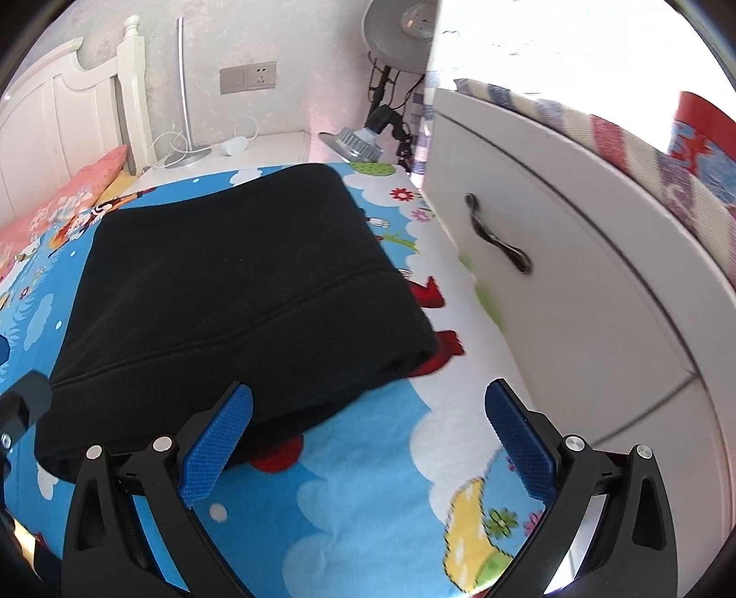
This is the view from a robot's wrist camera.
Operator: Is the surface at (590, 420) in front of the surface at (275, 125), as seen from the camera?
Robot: Yes.
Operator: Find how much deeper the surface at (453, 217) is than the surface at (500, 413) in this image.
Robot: 24 centimeters.
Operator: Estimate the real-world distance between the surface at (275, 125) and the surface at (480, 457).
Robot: 93 centimeters.
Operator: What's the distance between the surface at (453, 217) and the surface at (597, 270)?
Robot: 22 centimeters.
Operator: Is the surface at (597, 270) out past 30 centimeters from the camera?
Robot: No.
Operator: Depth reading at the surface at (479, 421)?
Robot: 19 centimeters.
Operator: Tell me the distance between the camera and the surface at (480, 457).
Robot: 17 centimeters.
